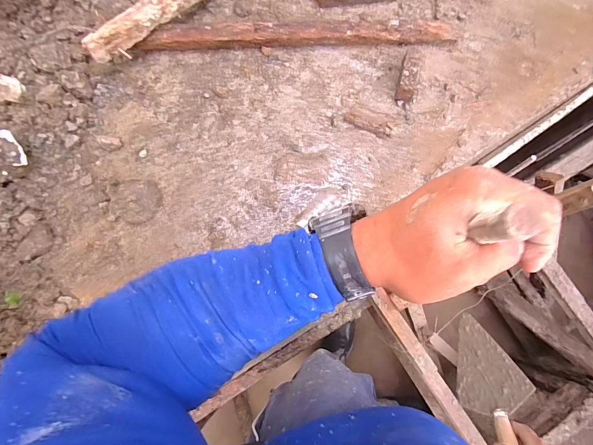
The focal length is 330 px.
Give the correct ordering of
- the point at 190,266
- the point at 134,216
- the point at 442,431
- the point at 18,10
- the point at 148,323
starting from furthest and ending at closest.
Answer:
the point at 18,10, the point at 134,216, the point at 442,431, the point at 190,266, the point at 148,323

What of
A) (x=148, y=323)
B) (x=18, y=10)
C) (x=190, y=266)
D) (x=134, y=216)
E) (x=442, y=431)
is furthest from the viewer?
(x=18, y=10)

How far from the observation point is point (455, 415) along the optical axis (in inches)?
31.47

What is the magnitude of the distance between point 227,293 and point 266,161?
2.209ft

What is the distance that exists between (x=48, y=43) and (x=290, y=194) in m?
0.70

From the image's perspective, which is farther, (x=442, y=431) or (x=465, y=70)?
(x=465, y=70)

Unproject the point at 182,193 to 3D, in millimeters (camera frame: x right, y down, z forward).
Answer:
(-284, -71, 870)

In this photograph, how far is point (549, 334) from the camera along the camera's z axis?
0.90m

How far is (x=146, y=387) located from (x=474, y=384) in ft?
2.25

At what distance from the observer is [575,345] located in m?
0.83

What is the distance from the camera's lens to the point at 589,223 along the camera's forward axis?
127.9 cm

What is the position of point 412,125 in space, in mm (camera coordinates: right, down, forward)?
(311, -255, 856)

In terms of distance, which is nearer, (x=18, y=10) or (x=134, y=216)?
(x=134, y=216)

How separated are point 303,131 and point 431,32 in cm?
41.7

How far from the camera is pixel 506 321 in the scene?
3.989 ft

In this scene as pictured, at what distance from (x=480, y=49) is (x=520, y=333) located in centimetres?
101.5

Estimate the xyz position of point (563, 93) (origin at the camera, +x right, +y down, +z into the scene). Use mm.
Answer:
(721, -347, 840)

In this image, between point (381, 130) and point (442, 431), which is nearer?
point (442, 431)

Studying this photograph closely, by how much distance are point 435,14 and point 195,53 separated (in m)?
0.66

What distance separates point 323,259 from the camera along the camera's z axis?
0.719 ft

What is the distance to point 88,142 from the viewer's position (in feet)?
2.95

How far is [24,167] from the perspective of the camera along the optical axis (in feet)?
2.85

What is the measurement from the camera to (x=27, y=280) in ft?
2.74
